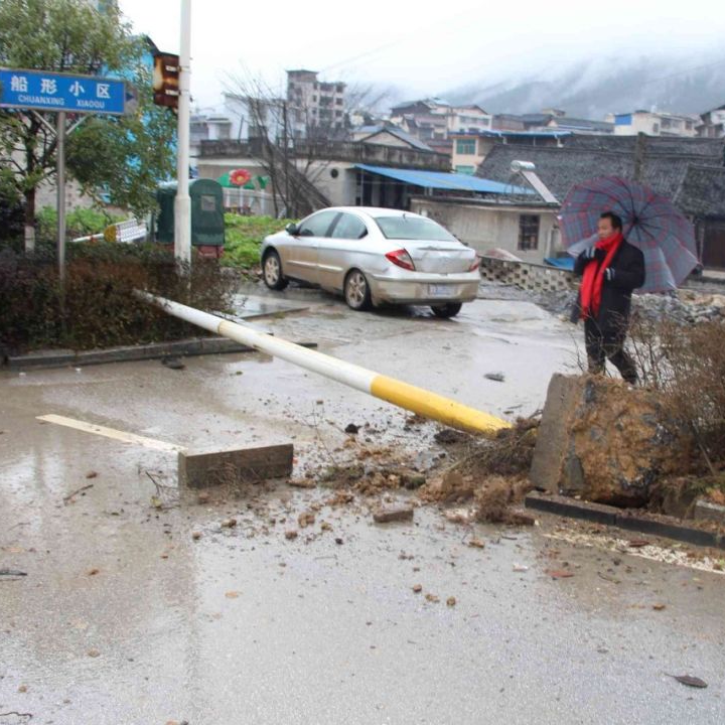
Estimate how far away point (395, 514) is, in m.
5.367
